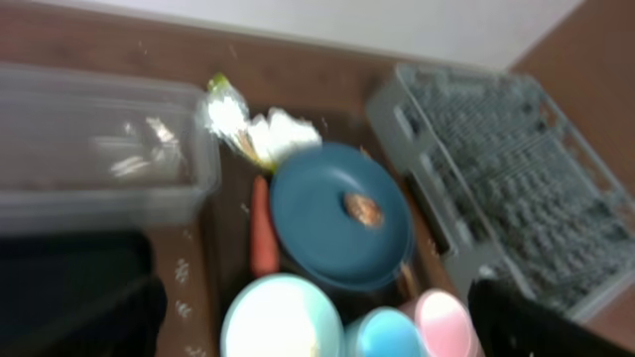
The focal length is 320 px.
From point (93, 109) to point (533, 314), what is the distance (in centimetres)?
40.8

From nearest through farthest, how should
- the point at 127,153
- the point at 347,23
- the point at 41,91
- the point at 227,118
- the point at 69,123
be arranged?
the point at 41,91, the point at 69,123, the point at 127,153, the point at 227,118, the point at 347,23

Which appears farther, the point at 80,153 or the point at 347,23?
the point at 347,23

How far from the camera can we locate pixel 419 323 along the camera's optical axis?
33.5 cm

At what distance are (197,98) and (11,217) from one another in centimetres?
19.3

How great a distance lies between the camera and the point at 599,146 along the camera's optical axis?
0.799 metres

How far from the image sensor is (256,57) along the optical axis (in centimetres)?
57.0

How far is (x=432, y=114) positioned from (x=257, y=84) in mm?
360

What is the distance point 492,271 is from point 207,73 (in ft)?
1.676

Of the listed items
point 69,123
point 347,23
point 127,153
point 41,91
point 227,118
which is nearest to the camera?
point 41,91

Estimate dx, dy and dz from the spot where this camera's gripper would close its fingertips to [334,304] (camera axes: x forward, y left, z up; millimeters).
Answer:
(300, -19, -121)

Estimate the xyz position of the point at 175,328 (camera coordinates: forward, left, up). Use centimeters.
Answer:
(31.8, 14.4, -14.9)

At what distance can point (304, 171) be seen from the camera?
0.452m

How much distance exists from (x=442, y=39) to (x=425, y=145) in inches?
16.04

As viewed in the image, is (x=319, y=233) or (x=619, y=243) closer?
(x=319, y=233)

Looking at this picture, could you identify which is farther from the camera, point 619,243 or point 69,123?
point 619,243

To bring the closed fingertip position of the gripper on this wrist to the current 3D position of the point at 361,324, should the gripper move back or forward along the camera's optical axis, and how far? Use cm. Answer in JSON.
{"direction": "forward", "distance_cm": 21.8}

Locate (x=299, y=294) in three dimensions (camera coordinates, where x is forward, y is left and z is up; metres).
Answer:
(0.341, 0.022, -0.122)

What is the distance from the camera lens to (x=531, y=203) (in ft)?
2.141

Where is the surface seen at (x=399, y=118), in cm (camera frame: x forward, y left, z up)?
(54.6, -13.5, 10.2)

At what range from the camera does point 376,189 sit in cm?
48.7

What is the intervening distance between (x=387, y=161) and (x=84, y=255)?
1.453 feet

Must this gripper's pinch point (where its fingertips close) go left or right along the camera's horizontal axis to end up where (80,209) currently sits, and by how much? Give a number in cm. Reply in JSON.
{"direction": "left", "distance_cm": 20.7}

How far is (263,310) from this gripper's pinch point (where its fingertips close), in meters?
0.253

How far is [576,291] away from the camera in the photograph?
0.562 meters

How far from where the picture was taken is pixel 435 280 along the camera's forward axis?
47.9 cm

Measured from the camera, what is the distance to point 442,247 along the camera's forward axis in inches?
19.89
